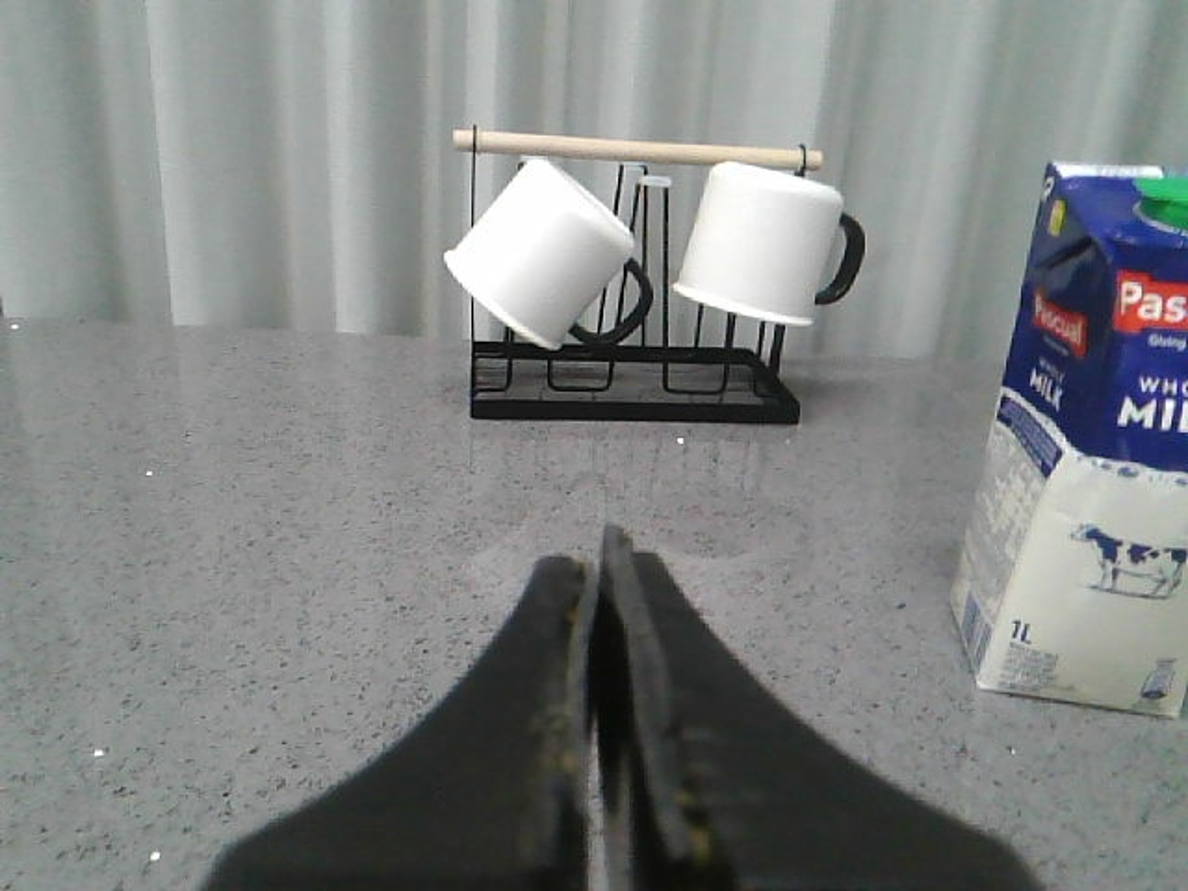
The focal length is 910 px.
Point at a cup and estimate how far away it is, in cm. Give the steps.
Position in the image: (765, 227)
Edge pixels: (754, 316), (798, 176)
Size in pixels = √((798 - 754)² + (316 - 176)²) = 147 px
Real size ≈ 8.7 cm
Depth = focal length · real size / size in pixels = 910 · 8.7 / 147 = 53.9 cm
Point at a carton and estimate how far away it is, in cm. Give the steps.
Position in the image: (1070, 589)
Edge pixels: (1070, 166), (1070, 700)
Size in pixels = 700 - 166 = 534 px
Real size ≈ 20.7 cm
Depth = focal length · real size / size in pixels = 910 · 20.7 / 534 = 35.3 cm
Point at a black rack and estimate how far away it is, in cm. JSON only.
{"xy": [687, 379], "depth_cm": 70.0}
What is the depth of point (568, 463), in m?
0.55
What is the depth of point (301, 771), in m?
0.31
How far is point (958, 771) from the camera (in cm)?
32.8
